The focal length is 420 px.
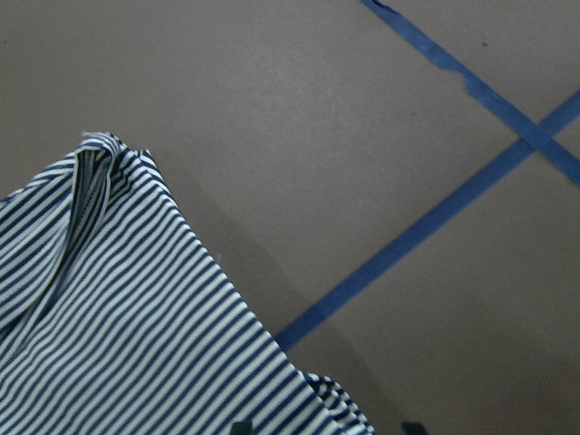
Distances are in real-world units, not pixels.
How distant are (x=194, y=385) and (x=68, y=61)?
0.838 feet

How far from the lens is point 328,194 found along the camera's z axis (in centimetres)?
23.1

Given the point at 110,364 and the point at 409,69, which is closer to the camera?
the point at 110,364

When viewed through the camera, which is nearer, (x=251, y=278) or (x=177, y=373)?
(x=177, y=373)

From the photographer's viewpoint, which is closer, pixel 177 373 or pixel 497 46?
pixel 177 373

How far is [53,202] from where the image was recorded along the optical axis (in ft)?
0.843

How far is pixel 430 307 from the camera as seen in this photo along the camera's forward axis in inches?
7.97

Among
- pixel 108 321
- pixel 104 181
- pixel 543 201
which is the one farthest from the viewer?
pixel 104 181

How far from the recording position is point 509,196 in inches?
8.16

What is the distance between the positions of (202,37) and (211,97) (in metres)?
0.049

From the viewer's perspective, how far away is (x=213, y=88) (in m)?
0.271

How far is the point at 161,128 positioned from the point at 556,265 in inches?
9.29

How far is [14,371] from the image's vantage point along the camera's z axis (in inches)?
9.34

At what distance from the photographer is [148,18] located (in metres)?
0.303

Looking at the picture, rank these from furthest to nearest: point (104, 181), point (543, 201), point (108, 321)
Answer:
1. point (104, 181)
2. point (108, 321)
3. point (543, 201)

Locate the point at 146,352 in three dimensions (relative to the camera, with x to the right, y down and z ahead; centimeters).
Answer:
(-7.4, 7.0, 21.4)

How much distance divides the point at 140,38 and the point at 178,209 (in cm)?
14.4

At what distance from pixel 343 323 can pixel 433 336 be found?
0.043 meters

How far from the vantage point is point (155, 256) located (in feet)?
0.753

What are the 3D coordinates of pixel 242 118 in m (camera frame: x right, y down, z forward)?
(-0.030, -0.061, 0.259)

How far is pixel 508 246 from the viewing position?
201mm

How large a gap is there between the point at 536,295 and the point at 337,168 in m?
0.115

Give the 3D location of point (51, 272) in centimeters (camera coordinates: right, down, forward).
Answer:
(-14.0, 3.3, 24.4)
